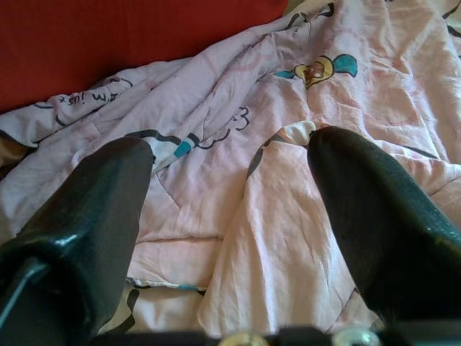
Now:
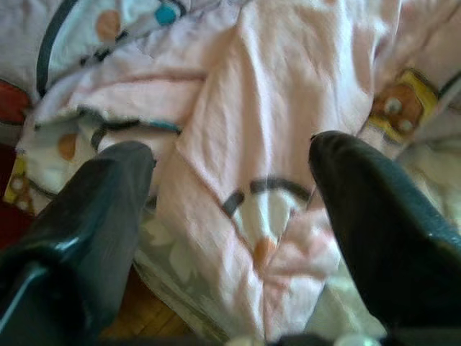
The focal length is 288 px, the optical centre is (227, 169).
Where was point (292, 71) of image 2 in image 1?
[291, 251]
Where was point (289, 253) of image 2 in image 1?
out of view
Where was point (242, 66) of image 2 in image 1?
[250, 248]
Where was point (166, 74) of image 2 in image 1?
[187, 237]
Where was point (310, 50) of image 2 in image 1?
[305, 232]
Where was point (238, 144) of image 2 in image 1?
[247, 319]
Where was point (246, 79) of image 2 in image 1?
[253, 261]
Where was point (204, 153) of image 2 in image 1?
[220, 328]
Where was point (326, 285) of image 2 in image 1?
out of view
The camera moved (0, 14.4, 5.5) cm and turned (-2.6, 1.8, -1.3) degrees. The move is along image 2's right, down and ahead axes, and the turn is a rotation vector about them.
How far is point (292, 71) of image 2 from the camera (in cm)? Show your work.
In image 1: (291, 251)
Lens distortion: small
Without the rotation = (291, 251) rotated by (2.6, -1.8, 1.3) degrees = (279, 238)
Disparity in y = 238 − 71 = 167 px
Pixels from centre = 238 − 169 = 69 px
Depth = (focal length × move down − pixels from centre × move ahead) / disparity = (288 × 14.4 − 69 × 5.5) / 167 = (4147.2 − 379.5) / 167 = 3767.7 / 167 = 22.6 cm
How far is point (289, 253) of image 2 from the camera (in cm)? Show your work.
In image 1: out of view, so can't triangulate
Estimated depth ≈ 20.5 cm
